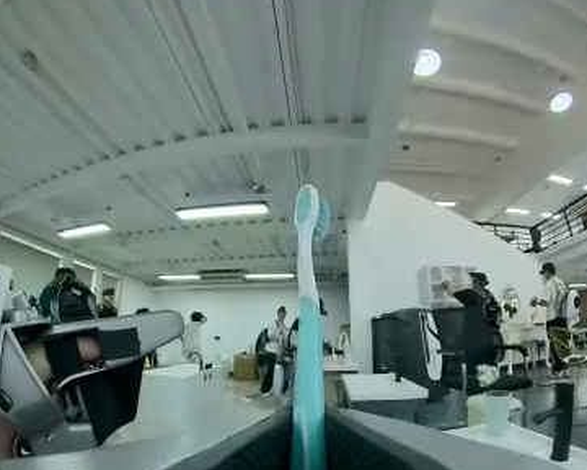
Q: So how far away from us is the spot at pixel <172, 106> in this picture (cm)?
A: 193.5
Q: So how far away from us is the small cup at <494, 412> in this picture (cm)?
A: 40.6
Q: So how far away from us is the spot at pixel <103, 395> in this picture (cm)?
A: 13.7
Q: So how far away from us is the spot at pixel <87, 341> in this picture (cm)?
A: 12.2
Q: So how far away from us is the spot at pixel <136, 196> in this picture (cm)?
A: 312.7
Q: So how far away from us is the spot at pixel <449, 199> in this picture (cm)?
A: 702.3
